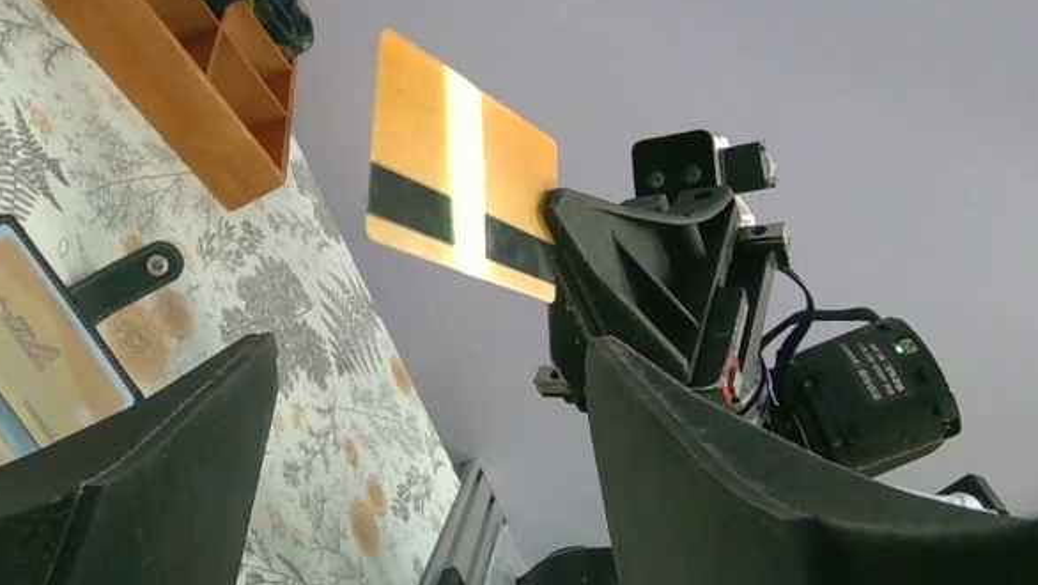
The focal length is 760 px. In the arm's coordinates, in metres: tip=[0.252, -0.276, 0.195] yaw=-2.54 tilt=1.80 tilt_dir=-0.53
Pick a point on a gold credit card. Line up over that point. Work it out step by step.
Gold credit card: at (18, 332)
Going straight down, the gripper lands: left of the image
Error right in the image ≈ -0.020 m (measured in the arm's xy plane; from this camera angle, the point appears right of the landing spot)
Error up in the image ≈ 0.126 m
Image right, in the arm's axes = (cos(yaw), sin(yaw)) = (cos(-2.54), sin(-2.54)) = (-0.824, -0.566)
Image up, in the arm's axes = (-sin(yaw), cos(yaw)) = (0.566, -0.824)
Move = error right × image right + error up × image up = -0.020 × (-0.824, -0.566) + 0.126 × (0.566, -0.824) = (0.088, -0.093) m
Goal = tip + move = (0.252, -0.276) + (0.088, -0.093) = (0.340, -0.369) m
Length of the move = √(0.088² + (-0.093)²) = 0.128 m
Already lined up (within 0.02 m)? 0.128 ≥ 0.02, so no
